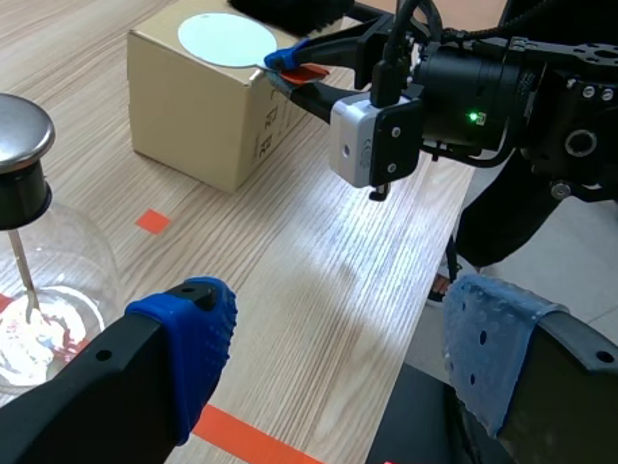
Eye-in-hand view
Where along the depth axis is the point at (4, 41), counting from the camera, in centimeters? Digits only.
49.8
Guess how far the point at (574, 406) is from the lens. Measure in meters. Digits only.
0.092
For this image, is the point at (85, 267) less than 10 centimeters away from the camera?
No.
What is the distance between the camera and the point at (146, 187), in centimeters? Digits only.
40.7
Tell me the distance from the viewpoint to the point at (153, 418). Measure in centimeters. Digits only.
10.2
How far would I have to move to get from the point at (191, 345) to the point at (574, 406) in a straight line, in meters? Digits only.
0.074
